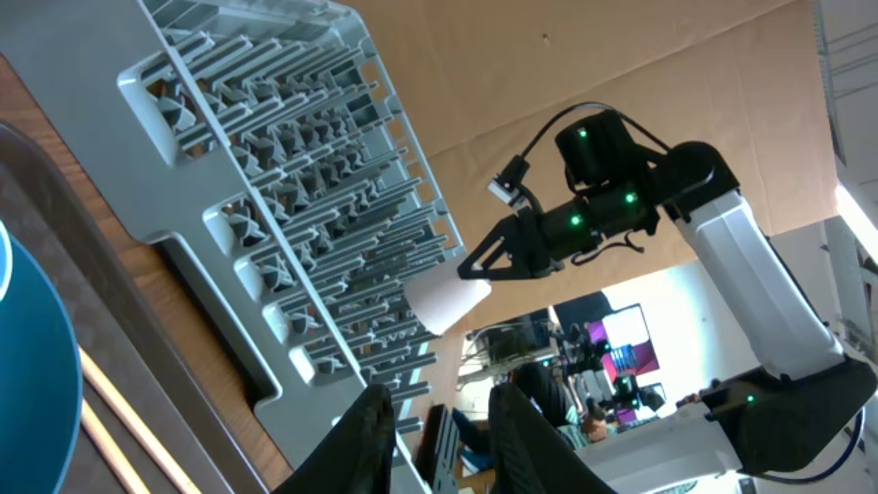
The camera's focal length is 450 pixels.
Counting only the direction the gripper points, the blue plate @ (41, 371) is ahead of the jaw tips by 0.09 m.
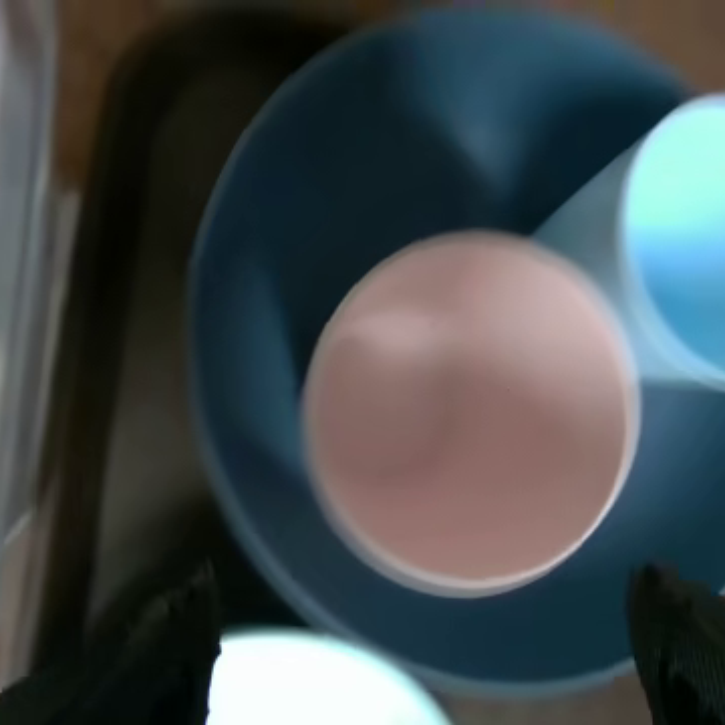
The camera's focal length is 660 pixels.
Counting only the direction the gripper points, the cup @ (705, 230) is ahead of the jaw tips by 0.13 m.
